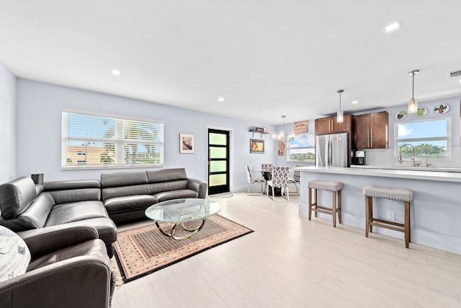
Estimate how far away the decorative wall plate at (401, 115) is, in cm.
459.8
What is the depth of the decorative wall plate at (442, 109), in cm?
406.2
